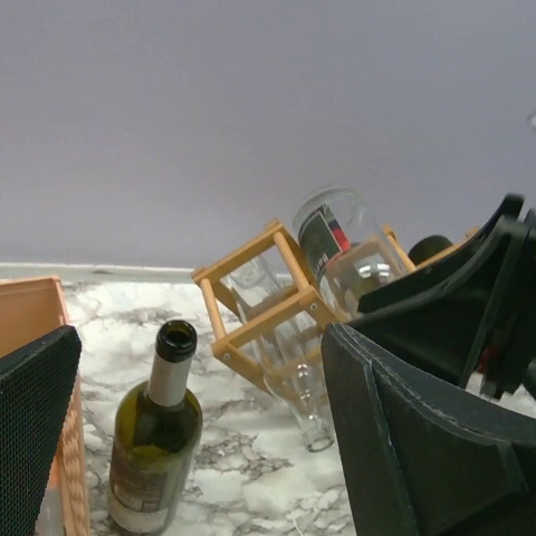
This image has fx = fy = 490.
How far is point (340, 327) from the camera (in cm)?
13.8
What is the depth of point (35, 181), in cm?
68.4
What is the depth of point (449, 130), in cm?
74.2
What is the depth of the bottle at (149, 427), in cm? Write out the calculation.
Actual size: about 6.9 cm
Edges: (116, 424), (200, 432)
Size in the image = sqrt((200 - 116)^2 + (432 - 424)^2) = 84 px
Depth = focal length * actual size / size in the image = 490 * 6.9 / 84 = 40.2 cm
